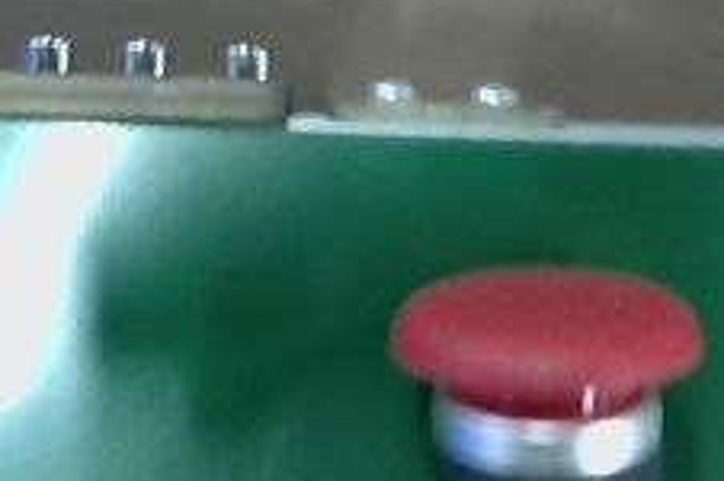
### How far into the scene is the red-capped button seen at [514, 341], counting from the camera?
~20.4 cm

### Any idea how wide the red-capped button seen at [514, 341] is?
~2.1 cm

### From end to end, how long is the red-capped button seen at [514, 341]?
~4.3 cm

